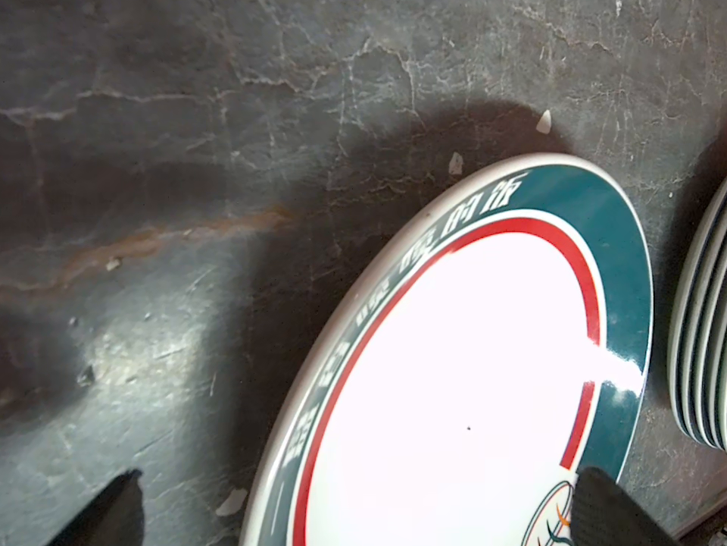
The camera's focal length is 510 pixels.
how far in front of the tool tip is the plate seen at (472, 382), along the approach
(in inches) 3.2
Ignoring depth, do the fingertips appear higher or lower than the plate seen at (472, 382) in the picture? lower
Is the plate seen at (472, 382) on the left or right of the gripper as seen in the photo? right
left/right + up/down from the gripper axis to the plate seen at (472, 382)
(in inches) right: 1.7 and down: 2.0
